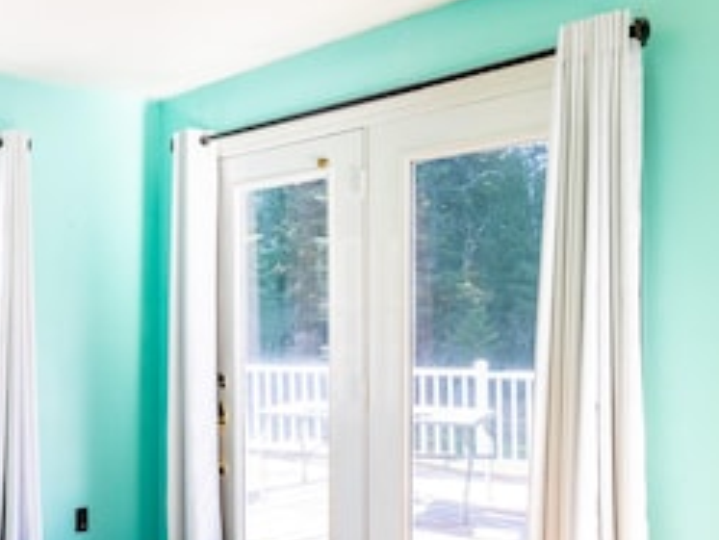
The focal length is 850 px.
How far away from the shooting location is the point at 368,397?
3331 millimetres

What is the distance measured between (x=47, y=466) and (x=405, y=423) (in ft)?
5.53

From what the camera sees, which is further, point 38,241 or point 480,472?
point 38,241

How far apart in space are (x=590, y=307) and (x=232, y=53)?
186cm

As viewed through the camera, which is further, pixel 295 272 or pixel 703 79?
pixel 295 272

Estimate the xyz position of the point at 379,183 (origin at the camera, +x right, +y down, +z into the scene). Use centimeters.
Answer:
(5, -32, 332)

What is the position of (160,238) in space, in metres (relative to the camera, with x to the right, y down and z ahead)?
(-1.01, -0.16, 4.17)

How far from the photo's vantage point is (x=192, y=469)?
12.3ft

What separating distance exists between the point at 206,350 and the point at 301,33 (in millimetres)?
1424

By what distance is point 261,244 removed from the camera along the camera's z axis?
151 inches

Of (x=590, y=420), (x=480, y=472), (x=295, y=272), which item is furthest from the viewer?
(x=295, y=272)

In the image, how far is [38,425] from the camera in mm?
3641

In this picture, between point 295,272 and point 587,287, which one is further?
point 295,272

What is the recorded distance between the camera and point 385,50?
3344mm

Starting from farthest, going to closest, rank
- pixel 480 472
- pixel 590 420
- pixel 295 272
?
1. pixel 295 272
2. pixel 480 472
3. pixel 590 420

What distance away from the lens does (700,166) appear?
258 centimetres

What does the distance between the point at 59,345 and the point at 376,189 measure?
1.64 metres

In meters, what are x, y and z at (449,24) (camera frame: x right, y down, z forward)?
(0.28, -0.85, 3.16)

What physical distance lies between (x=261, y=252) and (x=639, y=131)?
5.73ft

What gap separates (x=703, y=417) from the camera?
256 centimetres

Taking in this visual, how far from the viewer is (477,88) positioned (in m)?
3.04

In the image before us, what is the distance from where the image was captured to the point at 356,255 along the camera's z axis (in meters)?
3.40

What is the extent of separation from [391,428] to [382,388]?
154mm
